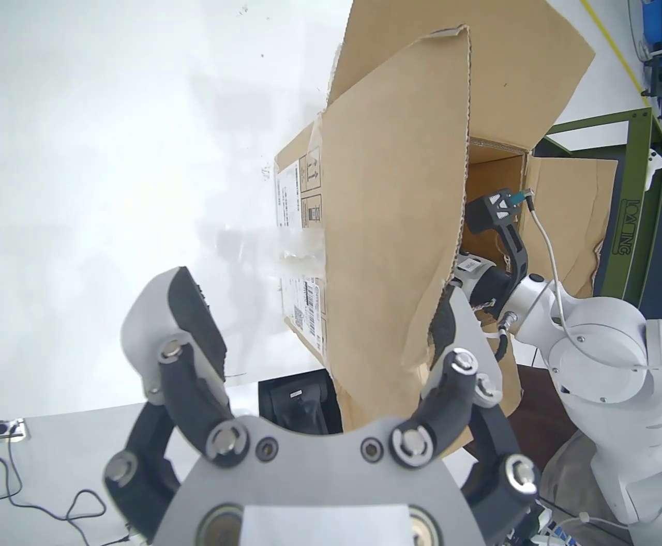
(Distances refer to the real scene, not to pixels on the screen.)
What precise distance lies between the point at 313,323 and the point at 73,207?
288mm

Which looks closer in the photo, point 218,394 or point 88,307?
point 218,394

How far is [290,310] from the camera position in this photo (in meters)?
0.343

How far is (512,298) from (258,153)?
0.356 meters

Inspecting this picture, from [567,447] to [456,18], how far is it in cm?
91.6

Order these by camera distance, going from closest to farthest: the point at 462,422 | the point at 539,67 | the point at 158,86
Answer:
1. the point at 462,422
2. the point at 539,67
3. the point at 158,86

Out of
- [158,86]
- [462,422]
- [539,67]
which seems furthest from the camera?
[158,86]

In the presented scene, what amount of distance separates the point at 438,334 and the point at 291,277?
22.8 cm

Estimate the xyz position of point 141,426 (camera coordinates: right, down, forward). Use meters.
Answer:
(-0.057, 0.048, 0.074)

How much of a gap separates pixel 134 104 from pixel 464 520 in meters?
0.395

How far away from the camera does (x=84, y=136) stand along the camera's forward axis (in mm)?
240

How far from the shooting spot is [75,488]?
2.627ft

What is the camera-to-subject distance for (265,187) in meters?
0.333

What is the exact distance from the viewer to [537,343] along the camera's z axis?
10.00 inches

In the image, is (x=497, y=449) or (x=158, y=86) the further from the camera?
(x=158, y=86)

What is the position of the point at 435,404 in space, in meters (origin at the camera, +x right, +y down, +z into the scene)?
(0.033, 0.037, 0.070)

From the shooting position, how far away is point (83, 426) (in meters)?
0.817

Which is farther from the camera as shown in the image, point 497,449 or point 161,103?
point 161,103

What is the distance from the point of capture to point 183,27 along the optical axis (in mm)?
258

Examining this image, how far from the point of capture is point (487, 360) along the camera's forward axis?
8.7 centimetres

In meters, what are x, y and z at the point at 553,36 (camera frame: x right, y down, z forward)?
(0.212, -0.218, 0.191)

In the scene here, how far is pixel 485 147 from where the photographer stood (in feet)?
0.965

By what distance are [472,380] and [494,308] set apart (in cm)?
26.0
